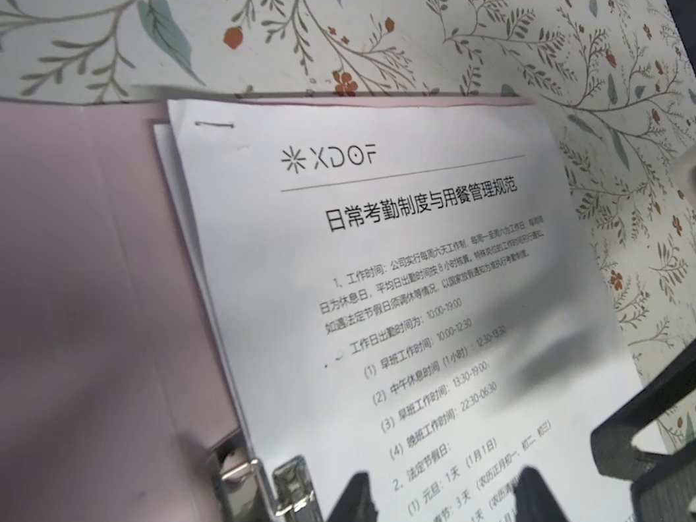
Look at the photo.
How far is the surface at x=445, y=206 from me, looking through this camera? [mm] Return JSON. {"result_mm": 212}
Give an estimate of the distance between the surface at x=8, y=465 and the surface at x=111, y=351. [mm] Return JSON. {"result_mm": 30}
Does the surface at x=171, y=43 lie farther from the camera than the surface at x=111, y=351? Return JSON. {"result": true}
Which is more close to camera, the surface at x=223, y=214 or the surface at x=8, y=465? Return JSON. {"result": "surface at x=8, y=465"}
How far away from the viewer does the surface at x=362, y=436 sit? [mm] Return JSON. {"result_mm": 163}
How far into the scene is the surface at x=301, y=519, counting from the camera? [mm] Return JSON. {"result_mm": 146}
